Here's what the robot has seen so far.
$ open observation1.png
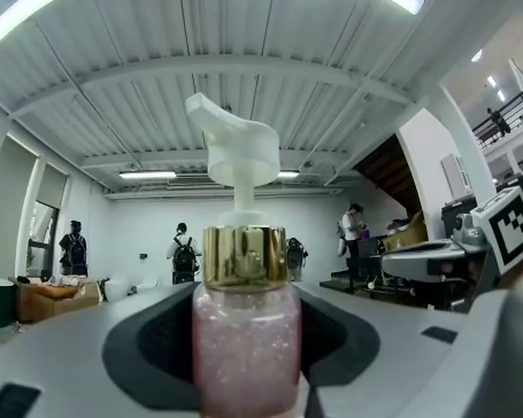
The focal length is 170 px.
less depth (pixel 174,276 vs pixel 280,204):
pixel 174,276
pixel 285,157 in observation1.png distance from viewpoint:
3.1 metres
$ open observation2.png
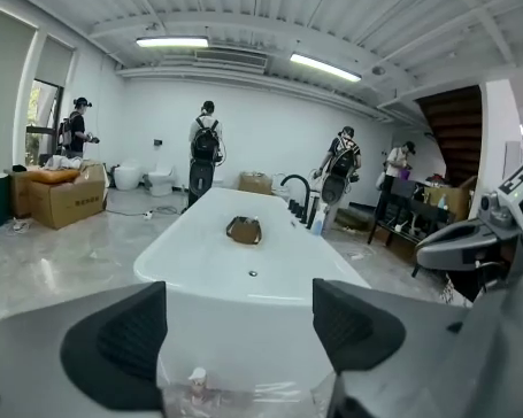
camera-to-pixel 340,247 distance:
2.4 metres
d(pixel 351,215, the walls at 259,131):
2.7 metres
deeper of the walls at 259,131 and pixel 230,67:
the walls at 259,131
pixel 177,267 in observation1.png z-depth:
2.4 metres
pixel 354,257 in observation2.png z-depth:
2.1 metres
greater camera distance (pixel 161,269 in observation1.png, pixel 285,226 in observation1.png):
pixel 285,226 in observation1.png
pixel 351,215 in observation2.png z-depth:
3.6 metres
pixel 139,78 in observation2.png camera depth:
2.7 metres
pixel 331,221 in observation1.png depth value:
4.7 metres
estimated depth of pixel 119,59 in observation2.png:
2.0 metres
